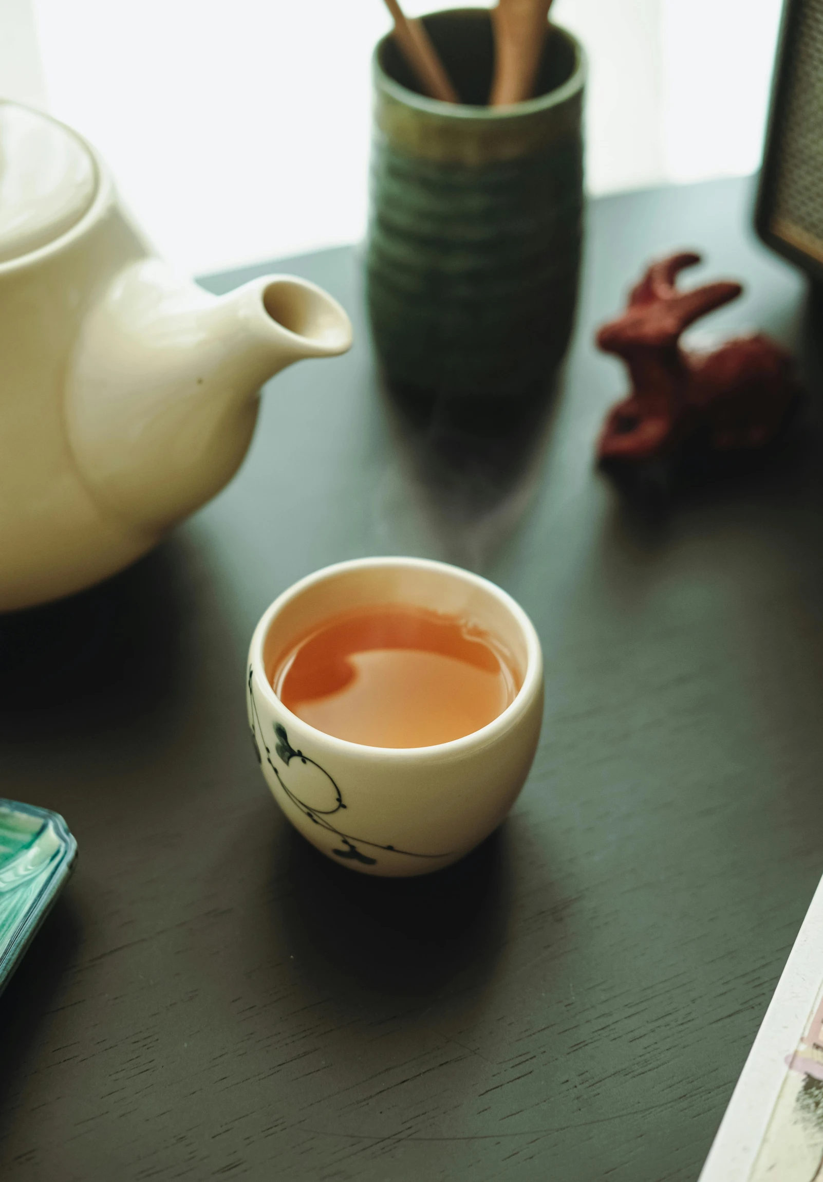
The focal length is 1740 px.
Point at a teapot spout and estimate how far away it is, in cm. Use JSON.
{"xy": [182, 383], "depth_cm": 48.1}
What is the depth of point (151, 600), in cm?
54.7
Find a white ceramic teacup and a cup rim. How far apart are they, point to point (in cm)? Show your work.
White ceramic teacup: at (394, 780), depth ≈ 41.6 cm
Cup rim: at (436, 749), depth ≈ 41.6 cm
Difference in the image plane ≈ 1.3 cm
Depth difference = 41.6 - 41.6 = 0.0 cm
Straight-line distance = sqrt(difference in the image plane^2 + depth difference^2) = sqrt(1.3^2 + 0.0^2) = 1.3 cm
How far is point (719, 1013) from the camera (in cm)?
44.1
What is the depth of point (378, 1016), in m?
0.435
